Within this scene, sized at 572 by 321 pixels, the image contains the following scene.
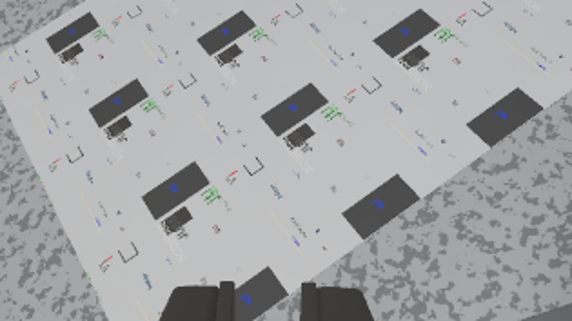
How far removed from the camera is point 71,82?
1.117 ft

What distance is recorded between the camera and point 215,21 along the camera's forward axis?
340 millimetres

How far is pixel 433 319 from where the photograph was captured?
0.239 meters

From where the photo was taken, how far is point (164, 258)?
0.276 m

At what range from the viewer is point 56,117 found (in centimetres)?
33.1

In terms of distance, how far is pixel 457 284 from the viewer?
24.4cm

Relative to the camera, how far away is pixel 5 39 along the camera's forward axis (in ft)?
1.214

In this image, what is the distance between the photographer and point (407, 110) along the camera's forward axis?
11.25 inches
